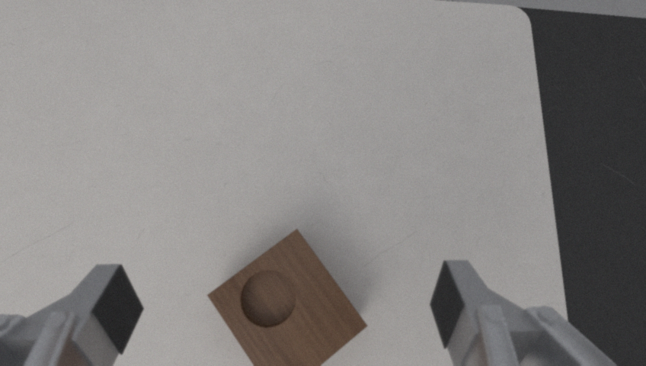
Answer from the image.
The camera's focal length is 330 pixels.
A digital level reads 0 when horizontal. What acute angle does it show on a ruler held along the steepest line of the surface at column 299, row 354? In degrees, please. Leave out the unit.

0

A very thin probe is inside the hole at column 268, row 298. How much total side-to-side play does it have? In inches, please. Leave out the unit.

1

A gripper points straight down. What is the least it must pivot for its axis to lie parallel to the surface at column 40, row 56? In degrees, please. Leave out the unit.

90

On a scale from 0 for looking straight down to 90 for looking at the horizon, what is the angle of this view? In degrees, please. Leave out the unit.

12

